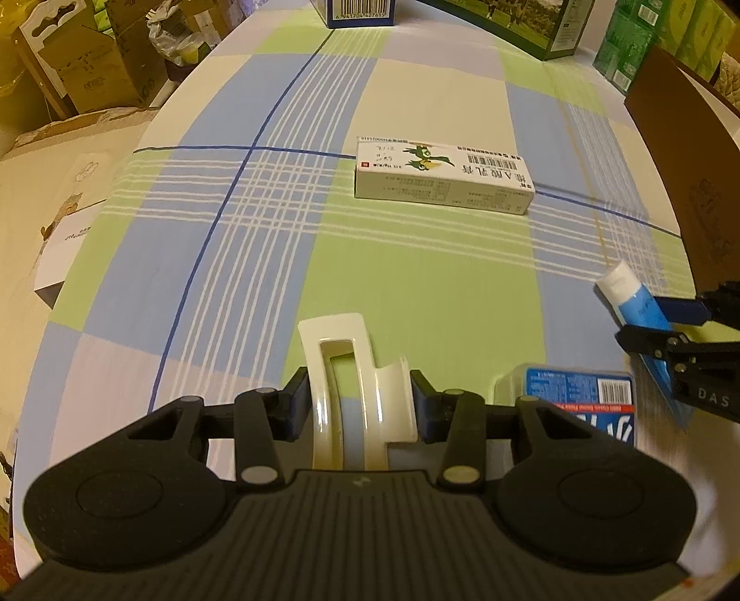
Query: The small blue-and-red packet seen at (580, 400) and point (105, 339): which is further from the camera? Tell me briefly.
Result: Point (105, 339) is further away.
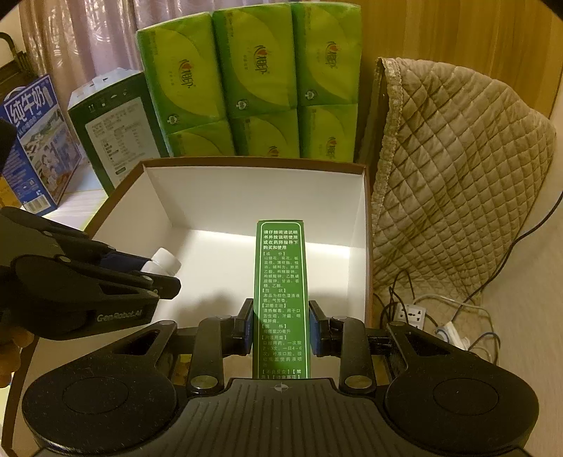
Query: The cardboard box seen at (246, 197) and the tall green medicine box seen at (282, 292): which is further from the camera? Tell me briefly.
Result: The cardboard box is further away.
